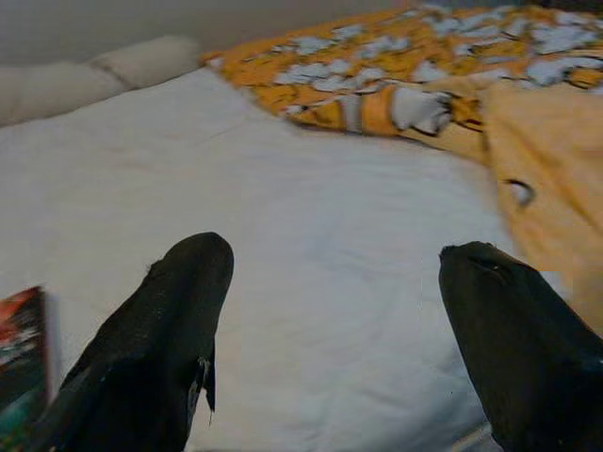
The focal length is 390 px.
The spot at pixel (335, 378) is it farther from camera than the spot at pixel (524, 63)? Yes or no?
no
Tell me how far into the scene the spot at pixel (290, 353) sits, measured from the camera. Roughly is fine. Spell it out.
thirty-five centimetres
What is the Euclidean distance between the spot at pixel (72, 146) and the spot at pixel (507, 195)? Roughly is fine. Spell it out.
eighty-five centimetres
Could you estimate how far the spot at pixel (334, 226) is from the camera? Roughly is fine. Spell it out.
forty-seven centimetres
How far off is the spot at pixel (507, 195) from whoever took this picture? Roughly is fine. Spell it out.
forty-three centimetres
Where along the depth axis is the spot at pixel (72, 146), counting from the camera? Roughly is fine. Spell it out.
eighty-four centimetres
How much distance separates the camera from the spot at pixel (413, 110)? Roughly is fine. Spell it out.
sixty centimetres
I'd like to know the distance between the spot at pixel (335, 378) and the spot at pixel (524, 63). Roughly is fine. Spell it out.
seventy-six centimetres
